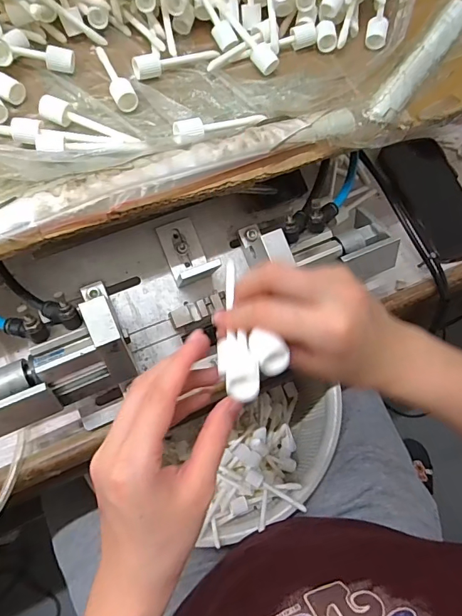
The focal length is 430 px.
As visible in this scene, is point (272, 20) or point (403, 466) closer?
point (272, 20)

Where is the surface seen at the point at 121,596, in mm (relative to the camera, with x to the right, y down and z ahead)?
(-58, 154, 235)

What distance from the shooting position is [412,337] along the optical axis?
0.281 meters

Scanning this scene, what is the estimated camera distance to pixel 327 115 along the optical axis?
1.167ft

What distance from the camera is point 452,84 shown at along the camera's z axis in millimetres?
387

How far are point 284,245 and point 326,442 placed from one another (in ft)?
1.086

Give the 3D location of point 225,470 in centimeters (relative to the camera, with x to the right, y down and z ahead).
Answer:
(-0.7, 20.8, 55.8)

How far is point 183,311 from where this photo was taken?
379 millimetres

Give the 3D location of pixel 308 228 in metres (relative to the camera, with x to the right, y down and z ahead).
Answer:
(0.070, -0.072, 0.384)

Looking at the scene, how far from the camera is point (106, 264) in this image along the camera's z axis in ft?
1.328

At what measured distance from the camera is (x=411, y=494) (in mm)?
526

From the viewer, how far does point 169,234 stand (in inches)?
16.19

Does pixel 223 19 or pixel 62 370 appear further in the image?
pixel 223 19

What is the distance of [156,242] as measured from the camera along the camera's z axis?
41.1 cm

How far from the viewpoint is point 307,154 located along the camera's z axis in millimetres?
355

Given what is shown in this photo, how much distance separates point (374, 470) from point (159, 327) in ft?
1.074

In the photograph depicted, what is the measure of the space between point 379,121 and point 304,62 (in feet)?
0.319

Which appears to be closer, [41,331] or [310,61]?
[41,331]

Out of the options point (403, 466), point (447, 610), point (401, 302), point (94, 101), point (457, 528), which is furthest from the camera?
point (457, 528)

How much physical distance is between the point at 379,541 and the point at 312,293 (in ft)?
0.923

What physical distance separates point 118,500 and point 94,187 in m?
0.213

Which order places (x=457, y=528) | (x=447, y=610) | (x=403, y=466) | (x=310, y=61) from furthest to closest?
(x=457, y=528), (x=403, y=466), (x=310, y=61), (x=447, y=610)

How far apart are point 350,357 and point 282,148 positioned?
0.190m
